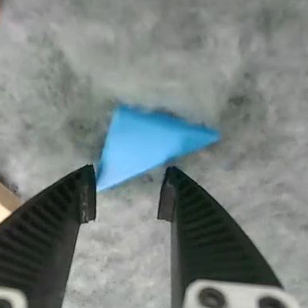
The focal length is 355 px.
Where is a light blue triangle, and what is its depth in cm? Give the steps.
Location: (152, 142)
Edge pixels: (134, 107), (159, 164)
Span in the image = sqrt((159 - 134)**2 + (164 - 107)**2) = 62 px
Real span ~ 2.0 cm
Distance from the camera = focal length * real span / span in the image = 355 * 2.0 / 62 = 11.5 cm
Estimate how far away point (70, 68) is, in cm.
11.3
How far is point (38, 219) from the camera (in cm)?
9.7
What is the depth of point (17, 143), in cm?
12.4
